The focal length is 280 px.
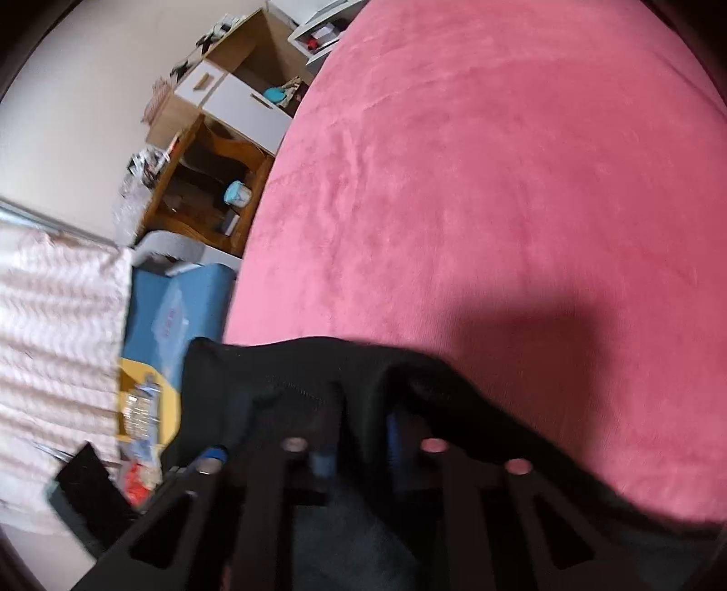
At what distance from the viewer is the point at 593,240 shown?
9.6 cm

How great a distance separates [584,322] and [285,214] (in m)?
0.260

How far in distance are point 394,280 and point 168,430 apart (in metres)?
0.935

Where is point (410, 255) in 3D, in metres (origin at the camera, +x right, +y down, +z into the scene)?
(0.029, -0.036, 0.158)

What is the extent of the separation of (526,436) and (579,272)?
7.7 cm

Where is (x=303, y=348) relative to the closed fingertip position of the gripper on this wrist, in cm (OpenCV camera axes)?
(-3.6, -1.8, 4.4)

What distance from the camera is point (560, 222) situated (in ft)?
0.354

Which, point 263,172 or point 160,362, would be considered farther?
point 263,172

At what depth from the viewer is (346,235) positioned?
0.195m

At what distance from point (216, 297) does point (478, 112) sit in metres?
0.684

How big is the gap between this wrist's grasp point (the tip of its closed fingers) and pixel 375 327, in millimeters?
47

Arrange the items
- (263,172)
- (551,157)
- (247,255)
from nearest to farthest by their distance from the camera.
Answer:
(551,157), (247,255), (263,172)

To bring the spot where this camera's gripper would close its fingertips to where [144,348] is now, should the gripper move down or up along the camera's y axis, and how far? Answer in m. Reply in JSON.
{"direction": "down", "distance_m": 0.089}

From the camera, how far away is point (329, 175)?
22.7 cm

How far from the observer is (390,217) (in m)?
0.174

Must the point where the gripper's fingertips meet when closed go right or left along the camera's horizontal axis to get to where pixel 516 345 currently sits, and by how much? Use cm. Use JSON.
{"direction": "right", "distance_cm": 7.0}

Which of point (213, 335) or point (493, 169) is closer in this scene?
point (493, 169)

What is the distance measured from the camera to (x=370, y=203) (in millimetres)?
187

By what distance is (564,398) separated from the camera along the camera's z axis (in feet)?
0.312

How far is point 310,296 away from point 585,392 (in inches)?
7.18

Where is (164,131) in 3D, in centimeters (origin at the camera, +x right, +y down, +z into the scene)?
(-99.5, -94.9, 91.9)

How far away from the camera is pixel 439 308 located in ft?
0.463

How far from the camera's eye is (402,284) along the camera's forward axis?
158mm

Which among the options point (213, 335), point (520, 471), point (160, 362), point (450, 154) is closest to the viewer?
point (520, 471)

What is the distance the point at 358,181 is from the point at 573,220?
156mm

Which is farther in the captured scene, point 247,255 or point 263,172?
point 263,172

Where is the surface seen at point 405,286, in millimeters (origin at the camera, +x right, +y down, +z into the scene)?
(26, -18, 156)
